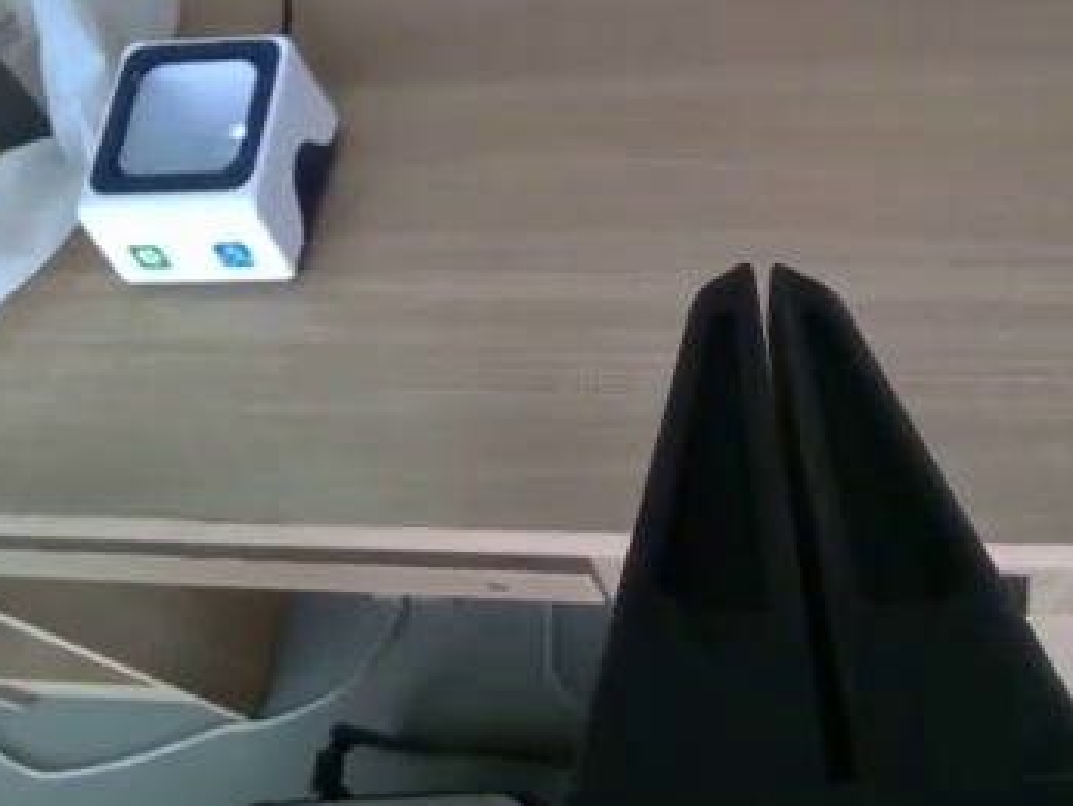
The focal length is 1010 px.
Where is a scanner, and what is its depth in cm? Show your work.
Position in the image: (203, 165)
Edges: (207, 38), (207, 283)
Size in pixels = 283 - 38 = 245 px
True size ≈ 12.3 cm
Distance from the camera = focal length × true size / size in pixels = 1010 × 12.3 / 245 = 50.7 cm
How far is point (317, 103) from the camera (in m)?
0.52
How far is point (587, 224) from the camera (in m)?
0.49
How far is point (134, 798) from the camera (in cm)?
104.6
